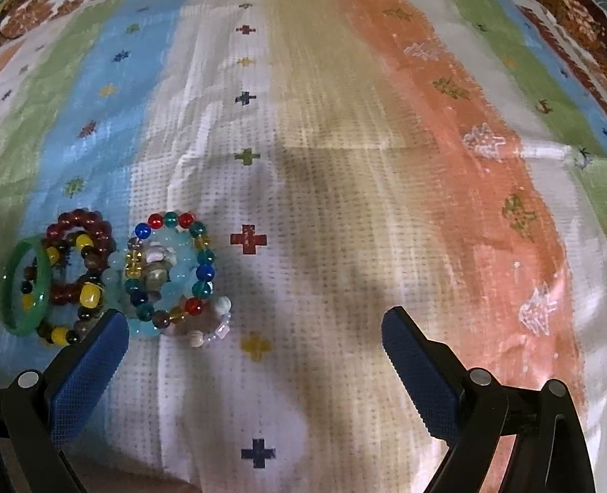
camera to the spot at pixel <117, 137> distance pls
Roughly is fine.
20 cm from the camera.
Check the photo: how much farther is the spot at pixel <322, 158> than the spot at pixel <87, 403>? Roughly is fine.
13 cm farther.
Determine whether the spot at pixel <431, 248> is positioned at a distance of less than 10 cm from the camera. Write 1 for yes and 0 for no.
0
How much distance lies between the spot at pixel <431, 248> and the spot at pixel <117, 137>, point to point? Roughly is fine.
Around 24 cm, point to point.
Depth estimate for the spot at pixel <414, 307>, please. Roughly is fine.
Depth: 16 cm.
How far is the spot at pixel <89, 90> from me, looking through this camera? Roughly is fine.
About 23 cm.
